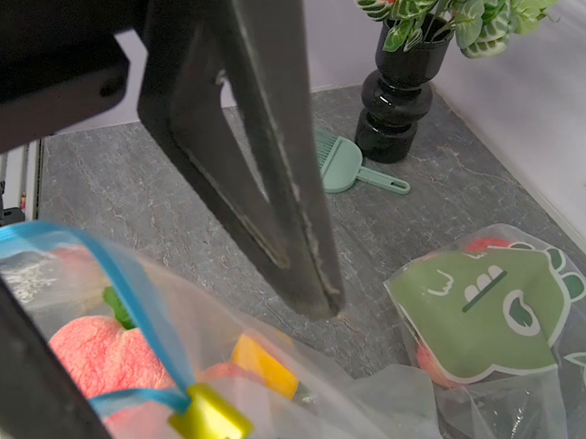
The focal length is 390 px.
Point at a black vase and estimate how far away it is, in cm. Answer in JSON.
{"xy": [395, 94], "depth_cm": 54.3}
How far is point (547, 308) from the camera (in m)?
0.376
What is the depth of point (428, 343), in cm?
37.8
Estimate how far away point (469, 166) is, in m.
0.622
